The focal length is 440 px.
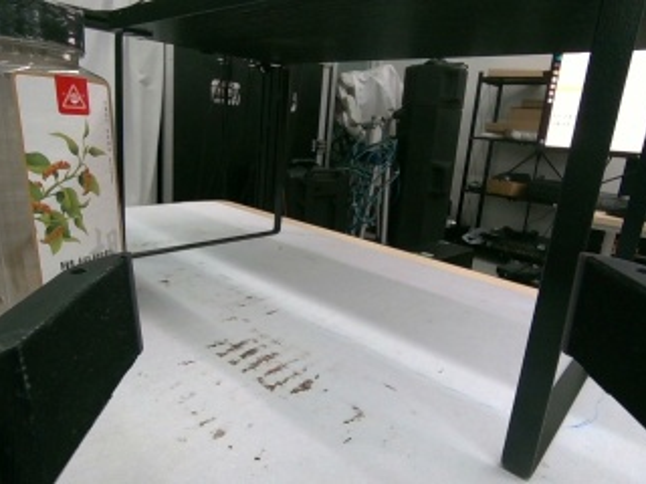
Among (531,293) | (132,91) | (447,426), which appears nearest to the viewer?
(447,426)

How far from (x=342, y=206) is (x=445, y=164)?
63.5 cm

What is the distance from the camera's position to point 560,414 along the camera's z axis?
223 millimetres

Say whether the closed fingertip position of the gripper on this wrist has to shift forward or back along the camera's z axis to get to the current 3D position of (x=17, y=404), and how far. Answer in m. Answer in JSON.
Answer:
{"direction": "back", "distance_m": 0.066}

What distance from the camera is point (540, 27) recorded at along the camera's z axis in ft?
0.892

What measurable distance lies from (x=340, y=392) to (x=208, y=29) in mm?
294

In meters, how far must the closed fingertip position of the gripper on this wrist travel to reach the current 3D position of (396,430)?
0.125

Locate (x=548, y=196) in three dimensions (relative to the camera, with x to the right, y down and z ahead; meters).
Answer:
(1.162, -0.235, 2.296)

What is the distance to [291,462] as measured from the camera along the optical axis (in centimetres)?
17.8

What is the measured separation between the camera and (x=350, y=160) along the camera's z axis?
6.947ft

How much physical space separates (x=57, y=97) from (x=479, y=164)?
2684mm

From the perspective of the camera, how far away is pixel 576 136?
5.97 inches

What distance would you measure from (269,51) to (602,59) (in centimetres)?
34.6

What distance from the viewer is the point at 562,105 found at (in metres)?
1.172

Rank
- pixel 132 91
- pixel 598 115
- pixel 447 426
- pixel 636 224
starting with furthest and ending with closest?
pixel 132 91 → pixel 636 224 → pixel 447 426 → pixel 598 115

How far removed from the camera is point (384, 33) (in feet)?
1.037

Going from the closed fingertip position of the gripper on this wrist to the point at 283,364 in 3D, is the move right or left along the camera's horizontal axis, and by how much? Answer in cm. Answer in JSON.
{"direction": "left", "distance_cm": 2.8}

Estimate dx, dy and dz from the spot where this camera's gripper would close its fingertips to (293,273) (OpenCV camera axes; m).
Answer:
(-0.033, 0.022, 0.293)

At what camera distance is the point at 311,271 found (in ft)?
1.357

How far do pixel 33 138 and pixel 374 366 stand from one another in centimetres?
21.7

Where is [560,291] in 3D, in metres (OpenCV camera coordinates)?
(0.087, 0.018, 0.163)

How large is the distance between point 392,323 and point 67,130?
236mm

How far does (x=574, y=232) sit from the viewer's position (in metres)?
0.157

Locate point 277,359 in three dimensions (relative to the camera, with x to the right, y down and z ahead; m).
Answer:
(-0.027, 0.069, 0.254)

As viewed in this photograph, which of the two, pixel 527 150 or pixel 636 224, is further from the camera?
pixel 527 150

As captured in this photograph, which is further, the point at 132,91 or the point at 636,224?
the point at 132,91

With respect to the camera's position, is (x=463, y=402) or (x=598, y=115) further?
(x=463, y=402)
